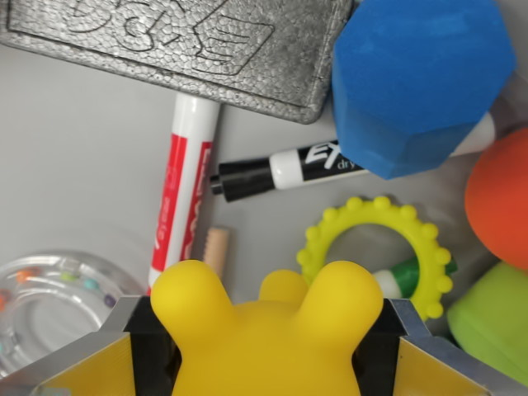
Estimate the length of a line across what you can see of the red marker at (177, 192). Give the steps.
True span ≈ 1.7 cm
Edge pixels: (163, 190), (201, 196)
Span in pixels = √((201 − 163)² + (196 − 190)²) = 38 px
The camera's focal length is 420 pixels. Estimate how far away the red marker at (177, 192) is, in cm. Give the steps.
Distance = focal length × true span / span in pixels = 420 × 1.7 / 38 = 18.8 cm
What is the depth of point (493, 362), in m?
0.178
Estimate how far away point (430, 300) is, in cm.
18.6
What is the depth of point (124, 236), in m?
0.206
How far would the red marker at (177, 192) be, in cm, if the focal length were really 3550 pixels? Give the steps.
Distance = focal length × true span / span in pixels = 3550 × 1.7 / 38 = 158.8 cm
